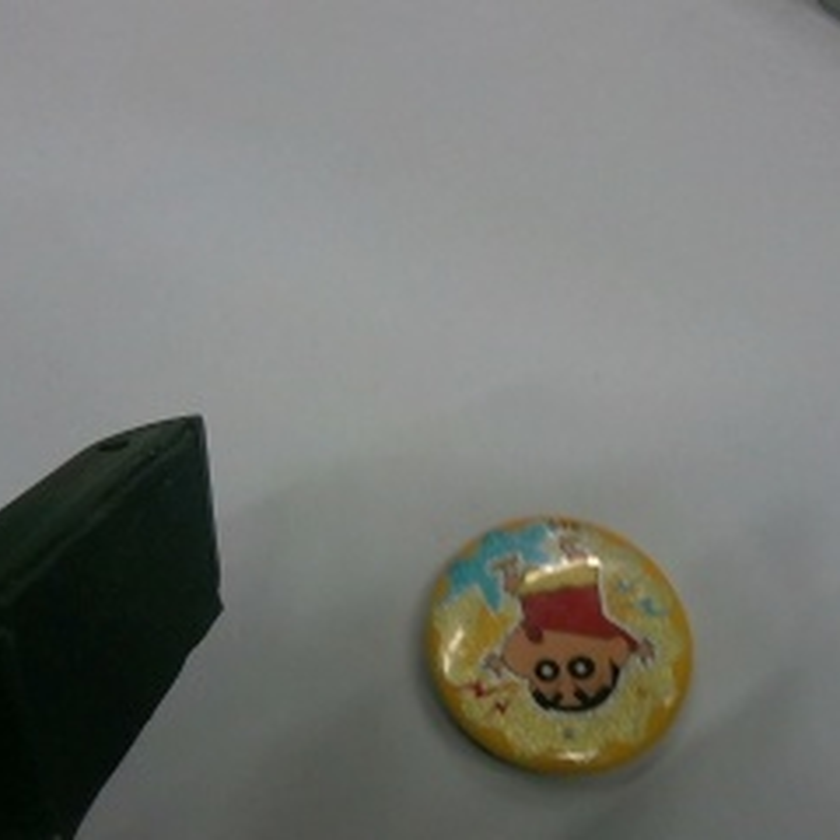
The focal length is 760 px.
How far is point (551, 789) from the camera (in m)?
0.12
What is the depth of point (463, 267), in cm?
18.6
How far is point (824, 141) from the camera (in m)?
0.23
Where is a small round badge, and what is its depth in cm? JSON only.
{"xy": [558, 631], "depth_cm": 13.0}
